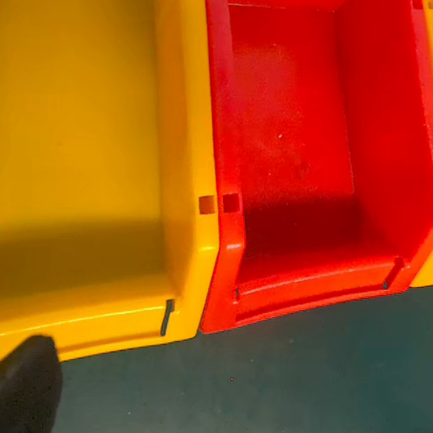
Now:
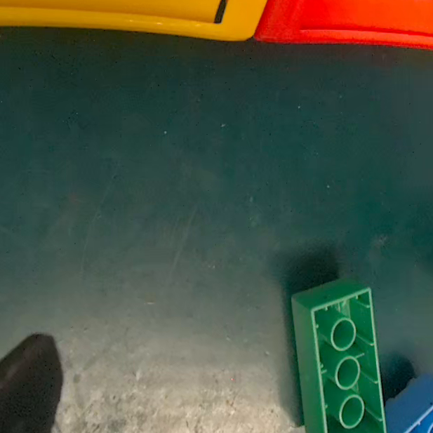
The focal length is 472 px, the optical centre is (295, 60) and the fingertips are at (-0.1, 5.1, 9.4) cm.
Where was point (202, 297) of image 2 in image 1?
out of view
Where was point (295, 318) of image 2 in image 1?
out of view
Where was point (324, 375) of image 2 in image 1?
out of view
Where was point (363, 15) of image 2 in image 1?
[294, 293]
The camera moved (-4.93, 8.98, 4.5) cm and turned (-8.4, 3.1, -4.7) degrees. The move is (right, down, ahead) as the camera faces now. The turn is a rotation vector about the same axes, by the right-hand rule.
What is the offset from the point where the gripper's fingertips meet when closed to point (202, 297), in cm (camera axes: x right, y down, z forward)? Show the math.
Match in image 1: out of view, so can't triangulate
Estimated depth ≈ 20.1 cm
Right of the camera ≈ -4.0 cm
Down from the camera ≈ 9.4 cm
From the fingertips = (right, down, depth) - fingertips = (-4.0, 9.4, 20.1) - (-0.1, 5.1, 9.4) = (-3.9, 4.3, 10.7) cm
If I closed now, would that point be between the fingertips? no
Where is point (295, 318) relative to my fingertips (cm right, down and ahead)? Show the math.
Match in image 1: out of view, so can't triangulate
Estimated depth ≈ 21.2 cm
Right of the camera ≈ 0.0 cm
Down from the camera ≈ 10.8 cm
From the fingertips = (right, down, depth) - fingertips = (0.0, 10.8, 21.2) - (-0.1, 5.1, 9.4) = (0.1, 5.7, 11.8) cm
If I closed now, would that point be between the fingertips? no
